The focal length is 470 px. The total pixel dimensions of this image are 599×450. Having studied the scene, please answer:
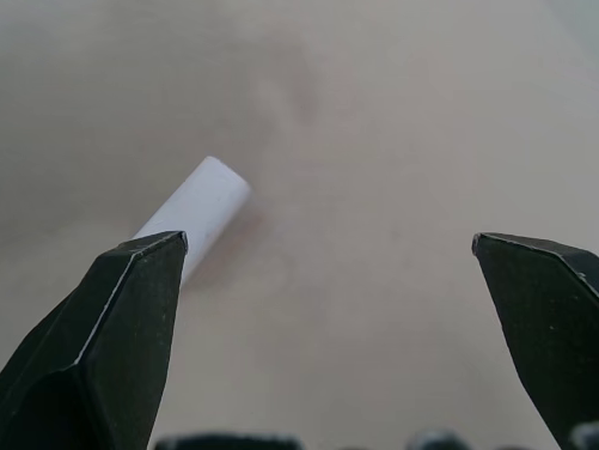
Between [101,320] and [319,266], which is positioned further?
[319,266]

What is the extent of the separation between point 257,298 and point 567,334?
12.0 centimetres

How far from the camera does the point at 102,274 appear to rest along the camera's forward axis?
0.233ft

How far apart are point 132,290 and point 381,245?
14.5cm

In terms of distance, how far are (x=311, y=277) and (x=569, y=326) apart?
0.123 meters

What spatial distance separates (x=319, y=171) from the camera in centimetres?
21.3

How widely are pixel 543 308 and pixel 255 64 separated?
7.28 inches

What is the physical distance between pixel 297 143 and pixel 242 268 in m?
0.067

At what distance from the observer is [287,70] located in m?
0.232

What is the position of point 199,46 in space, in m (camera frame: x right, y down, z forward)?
(-0.047, -0.084, 0.220)

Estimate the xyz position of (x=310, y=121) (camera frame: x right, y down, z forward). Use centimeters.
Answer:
(0.5, -4.9, 22.3)

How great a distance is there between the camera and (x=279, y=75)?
22.9 cm

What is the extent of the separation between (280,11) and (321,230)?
4.82 inches

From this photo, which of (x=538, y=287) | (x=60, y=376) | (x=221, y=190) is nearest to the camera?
(x=60, y=376)

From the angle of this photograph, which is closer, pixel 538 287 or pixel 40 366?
pixel 40 366

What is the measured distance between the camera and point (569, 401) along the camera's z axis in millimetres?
74

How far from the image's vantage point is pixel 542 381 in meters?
0.081

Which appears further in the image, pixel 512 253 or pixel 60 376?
pixel 512 253

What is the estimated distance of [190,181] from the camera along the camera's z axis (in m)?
0.175

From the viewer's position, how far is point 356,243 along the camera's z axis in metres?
0.202

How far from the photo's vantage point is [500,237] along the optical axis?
0.094 meters

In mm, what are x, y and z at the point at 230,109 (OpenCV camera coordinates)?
(-31, -53, 214)

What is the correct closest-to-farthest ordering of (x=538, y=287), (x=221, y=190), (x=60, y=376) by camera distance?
(x=60, y=376) → (x=538, y=287) → (x=221, y=190)
